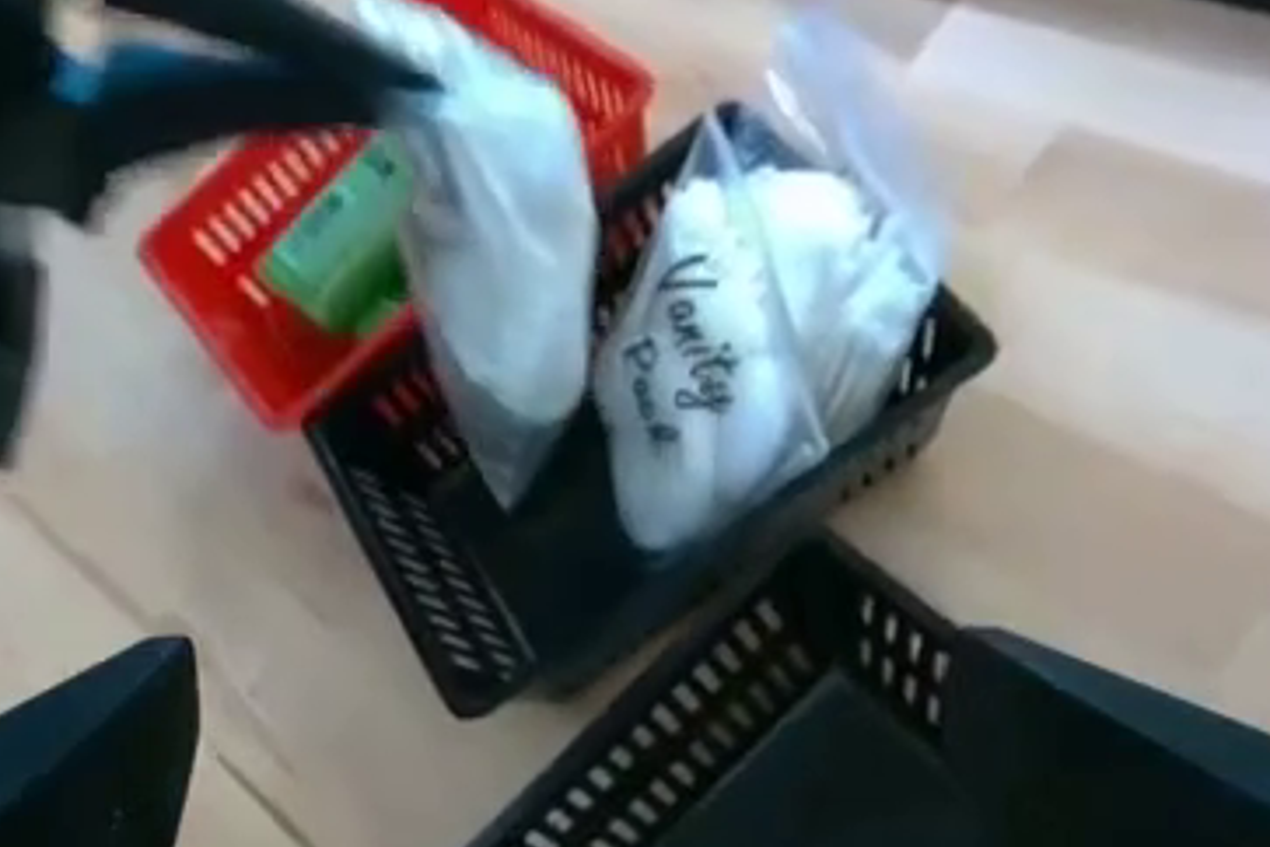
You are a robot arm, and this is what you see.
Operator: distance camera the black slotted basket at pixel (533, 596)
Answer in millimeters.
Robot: 339 mm
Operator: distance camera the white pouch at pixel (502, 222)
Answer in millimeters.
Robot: 239 mm
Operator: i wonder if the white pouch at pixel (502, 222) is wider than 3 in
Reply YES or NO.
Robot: NO
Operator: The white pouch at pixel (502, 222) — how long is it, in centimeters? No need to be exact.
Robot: 10 cm
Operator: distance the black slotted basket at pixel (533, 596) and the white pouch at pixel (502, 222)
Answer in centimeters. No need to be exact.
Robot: 13 cm
